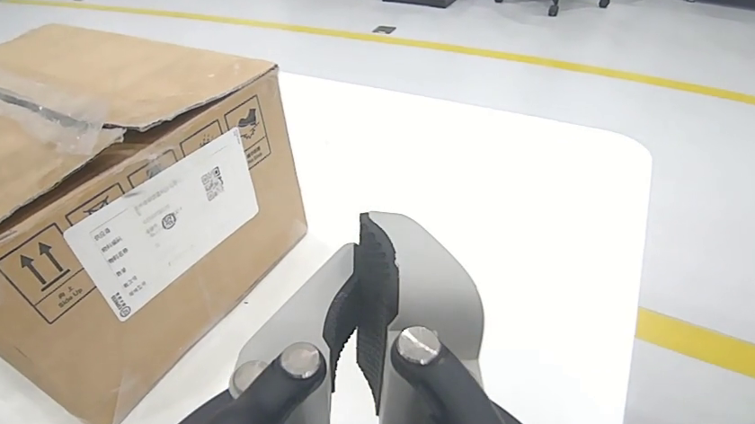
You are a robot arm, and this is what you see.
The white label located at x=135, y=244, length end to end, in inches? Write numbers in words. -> five inches
